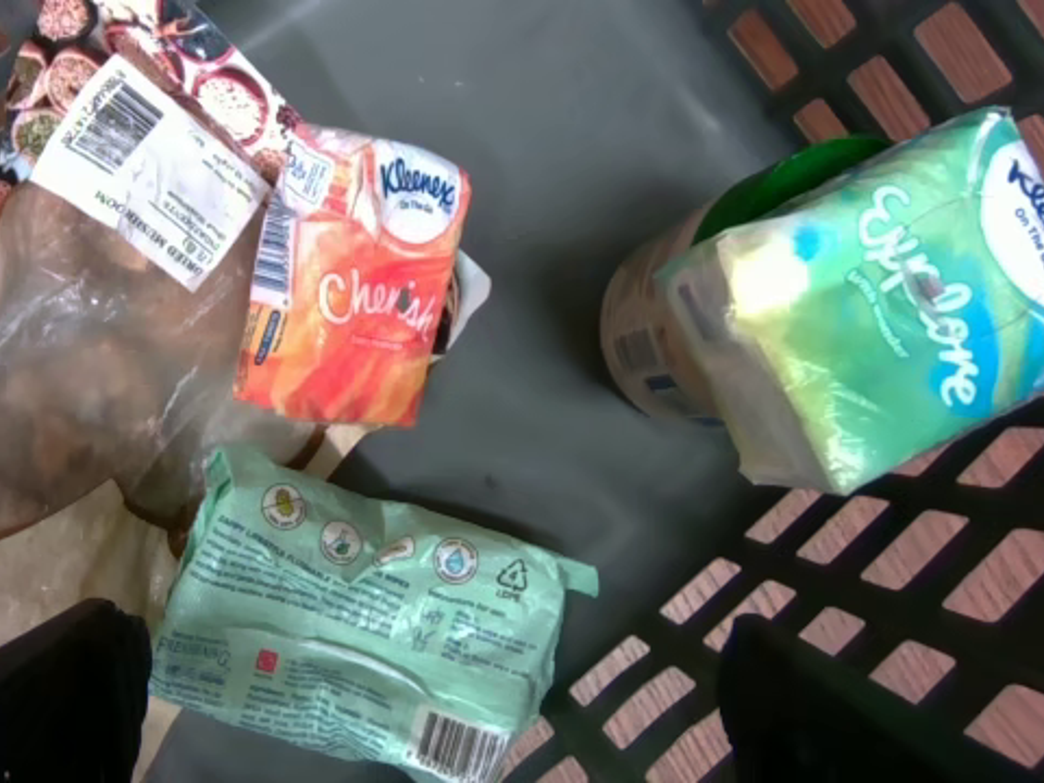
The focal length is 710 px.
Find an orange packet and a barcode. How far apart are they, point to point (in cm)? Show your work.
Orange packet: pixel (368, 203), depth ≈ 17.5 cm
Barcode: pixel (127, 118), depth ≈ 16.9 cm
Difference in the image plane ≈ 6.1 cm
Depth difference = 17.5 − 16.9 = 0.6 cm
Distance = √(difference in the image plane² + depth difference²) = √(6.1² + 0.6²) = 6.1 cm
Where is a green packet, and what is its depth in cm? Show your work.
Location: (359, 634)
Opposite edges: (180, 566), (547, 690)
Size in pixels = √((547 − 180)² + (690 − 566)²) = 387 px
True size ≈ 10.7 cm
Depth = focal length × true size / size in pixels = 710 × 10.7 / 387 = 19.6 cm
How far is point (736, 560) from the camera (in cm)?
21.3
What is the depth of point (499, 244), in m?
0.24
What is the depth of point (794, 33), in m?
0.21
